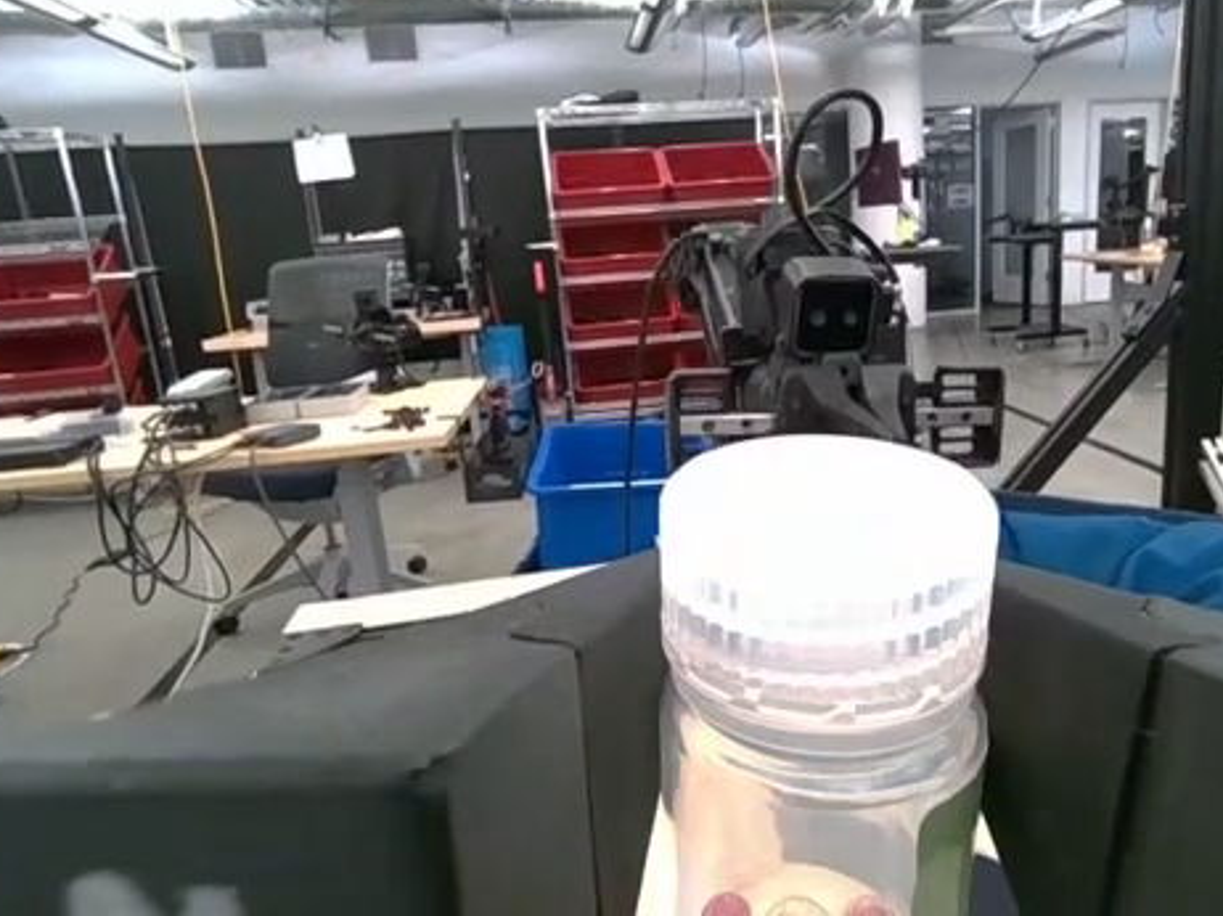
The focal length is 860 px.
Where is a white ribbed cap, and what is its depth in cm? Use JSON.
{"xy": [821, 676], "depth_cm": 7.9}
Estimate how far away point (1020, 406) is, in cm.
394.7
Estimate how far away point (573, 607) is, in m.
0.08
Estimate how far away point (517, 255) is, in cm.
435.3
